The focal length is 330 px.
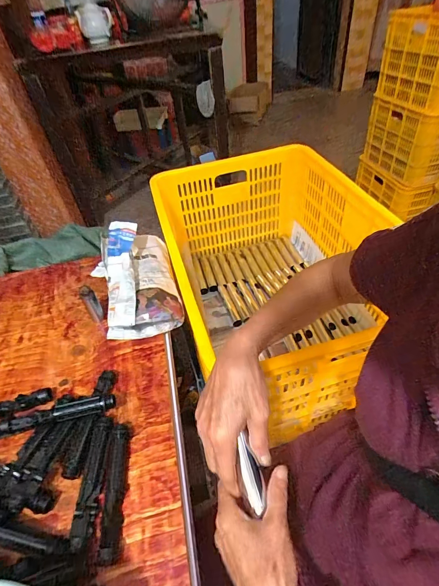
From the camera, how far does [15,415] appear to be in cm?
47.1

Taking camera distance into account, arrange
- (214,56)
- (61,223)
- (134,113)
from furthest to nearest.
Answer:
(134,113)
(61,223)
(214,56)

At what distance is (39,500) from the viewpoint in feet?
1.267

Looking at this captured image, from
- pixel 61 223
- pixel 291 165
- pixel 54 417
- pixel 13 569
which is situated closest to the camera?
pixel 13 569

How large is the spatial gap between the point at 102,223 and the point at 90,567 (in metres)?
2.363

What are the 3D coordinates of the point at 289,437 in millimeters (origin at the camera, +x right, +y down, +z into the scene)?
(137, 281, 637)

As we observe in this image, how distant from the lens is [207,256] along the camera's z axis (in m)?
1.027

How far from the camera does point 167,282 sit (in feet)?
2.015

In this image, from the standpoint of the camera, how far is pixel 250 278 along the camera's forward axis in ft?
3.678

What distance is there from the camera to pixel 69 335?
0.585 m

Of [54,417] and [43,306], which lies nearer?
[54,417]

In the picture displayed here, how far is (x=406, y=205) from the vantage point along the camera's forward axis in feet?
5.180

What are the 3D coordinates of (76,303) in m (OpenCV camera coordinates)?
(-0.280, 0.020, 0.642)

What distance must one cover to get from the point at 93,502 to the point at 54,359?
25.2 cm

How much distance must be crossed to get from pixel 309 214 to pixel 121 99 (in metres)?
1.922

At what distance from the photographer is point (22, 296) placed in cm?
67.1

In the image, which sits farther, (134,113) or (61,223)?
(134,113)

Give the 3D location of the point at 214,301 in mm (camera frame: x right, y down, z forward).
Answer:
(-14, 24, 919)

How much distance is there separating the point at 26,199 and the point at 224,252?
3.968 feet

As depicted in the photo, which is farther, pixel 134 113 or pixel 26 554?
pixel 134 113

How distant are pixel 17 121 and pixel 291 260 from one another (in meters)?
1.381

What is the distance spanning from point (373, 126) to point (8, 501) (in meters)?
1.928

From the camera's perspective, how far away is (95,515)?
14.77 inches
